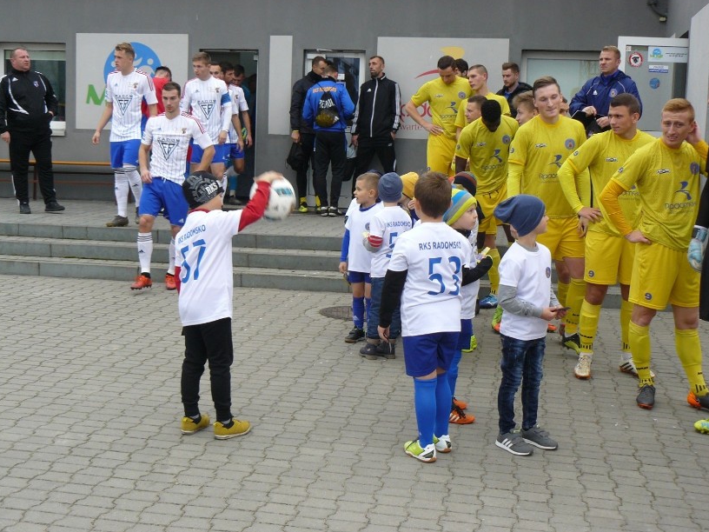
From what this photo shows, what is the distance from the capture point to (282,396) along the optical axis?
6949mm

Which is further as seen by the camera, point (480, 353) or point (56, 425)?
point (480, 353)

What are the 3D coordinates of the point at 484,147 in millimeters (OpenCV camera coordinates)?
(1277, -1166, 9267)

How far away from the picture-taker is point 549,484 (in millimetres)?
5460

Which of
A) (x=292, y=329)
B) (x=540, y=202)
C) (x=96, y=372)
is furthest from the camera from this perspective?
(x=292, y=329)

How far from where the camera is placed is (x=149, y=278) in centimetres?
1047

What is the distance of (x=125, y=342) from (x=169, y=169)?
2.45 metres

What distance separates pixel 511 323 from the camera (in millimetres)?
5881

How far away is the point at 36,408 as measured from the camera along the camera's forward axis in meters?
6.50

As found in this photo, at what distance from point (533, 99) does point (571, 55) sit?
223 inches

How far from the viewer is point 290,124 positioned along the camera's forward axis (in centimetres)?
1449

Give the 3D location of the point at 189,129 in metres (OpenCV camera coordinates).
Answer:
(-1.78, -1.48, 10.18)

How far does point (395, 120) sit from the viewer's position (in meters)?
14.0

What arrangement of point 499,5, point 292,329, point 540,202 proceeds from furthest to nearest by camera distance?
point 499,5, point 292,329, point 540,202

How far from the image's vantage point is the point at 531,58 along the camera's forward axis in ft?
46.9

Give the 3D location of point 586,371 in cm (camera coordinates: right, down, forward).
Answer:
(187, 85, 760)

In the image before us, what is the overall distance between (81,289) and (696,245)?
6.99 metres

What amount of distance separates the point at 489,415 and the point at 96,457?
2.73 meters

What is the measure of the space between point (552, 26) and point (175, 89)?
648 cm

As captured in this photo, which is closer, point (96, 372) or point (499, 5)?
point (96, 372)

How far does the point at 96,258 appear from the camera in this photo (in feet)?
38.7

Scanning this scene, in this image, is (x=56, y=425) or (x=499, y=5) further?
(x=499, y=5)

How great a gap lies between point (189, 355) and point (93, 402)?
1.12m
